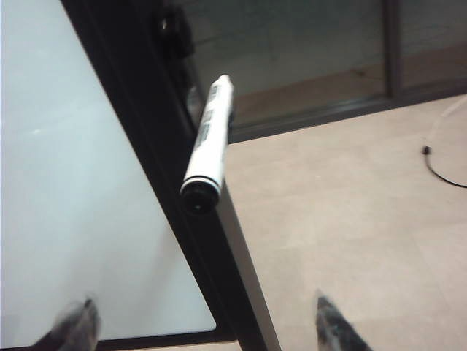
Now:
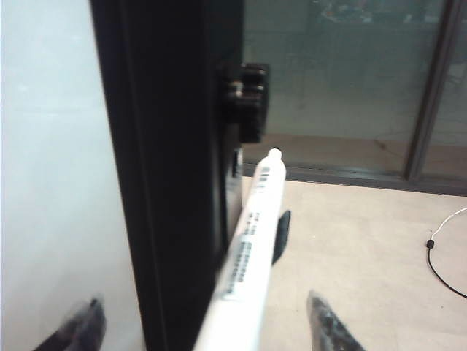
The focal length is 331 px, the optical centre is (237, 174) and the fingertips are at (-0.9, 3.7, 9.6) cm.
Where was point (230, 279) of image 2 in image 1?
[199, 141]
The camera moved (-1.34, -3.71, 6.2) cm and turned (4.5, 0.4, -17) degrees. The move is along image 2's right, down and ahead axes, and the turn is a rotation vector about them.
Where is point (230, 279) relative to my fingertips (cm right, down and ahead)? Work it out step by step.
In image 1: (199, 141)
Lens distortion: small
Corrected for the turn = (199, 141) rotated by (-4.5, -0.4, 17) degrees = (204, 157)
Parallax in y = 157 - 279 = -122 px
Pixels from centre = 157 - 174 = -17 px
Depth = (focal length × move down - pixels from centre × move ahead) / parallax = (331 × (-3.71) - (-17) × 6.2) / (-122) = (-1228.01 - (-105.4)) / (-122) = -1122.61 / (-122) = 9.2 cm
Right of the camera = (x - centre x) × depth / focal length = (230 - 237) × 9.2 / 331 = -0.2 cm
Down from the camera = (y - centre y) × depth / focal length = (279 - 174) × 9.2 / 331 = 2.9 cm
From the fingertips = (right, down, depth) - fingertips = (-0.2, 2.9, 9.2) - (-0.9, 3.7, 9.6) = (0.7, -0.8, -0.4) cm
Between the fingers? yes
